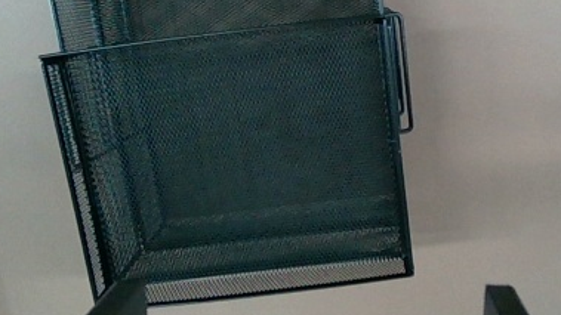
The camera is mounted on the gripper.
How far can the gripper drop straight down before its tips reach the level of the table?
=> I'd estimate 40.1 centimetres.
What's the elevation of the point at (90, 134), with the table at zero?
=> It's 11.2 centimetres up.
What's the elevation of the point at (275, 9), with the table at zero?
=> It's 0.0 centimetres up.
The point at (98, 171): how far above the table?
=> It's 11.3 centimetres up.
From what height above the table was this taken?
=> The camera is at 55.2 centimetres.
